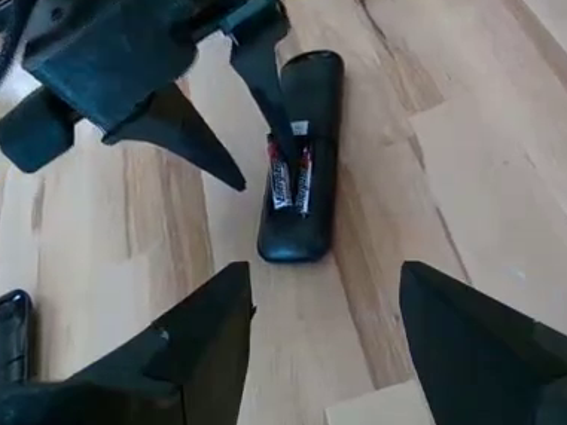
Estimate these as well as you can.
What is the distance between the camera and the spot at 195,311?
0.078 meters.
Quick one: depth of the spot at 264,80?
0.228 meters.
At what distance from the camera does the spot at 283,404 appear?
0.227 meters.
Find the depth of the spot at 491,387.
0.070 meters.
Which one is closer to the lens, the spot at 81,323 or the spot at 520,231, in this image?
The spot at 520,231.
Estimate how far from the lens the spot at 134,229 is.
0.315 meters.
